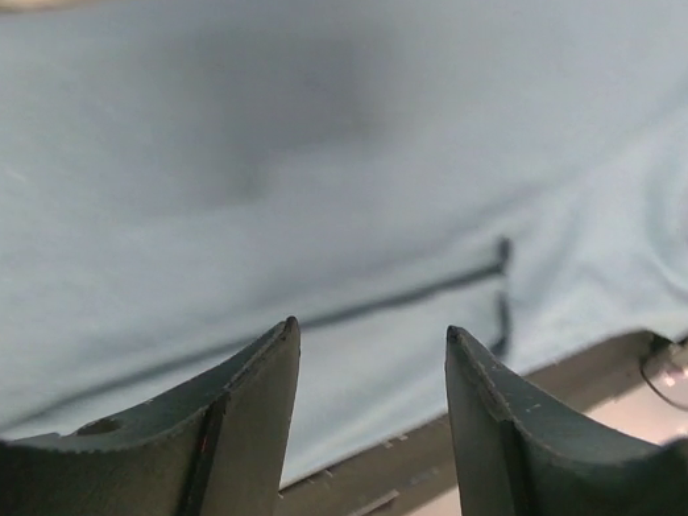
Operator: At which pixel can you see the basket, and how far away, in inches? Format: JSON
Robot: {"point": null, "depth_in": null}
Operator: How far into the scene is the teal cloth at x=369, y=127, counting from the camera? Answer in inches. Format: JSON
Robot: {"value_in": 7.5}
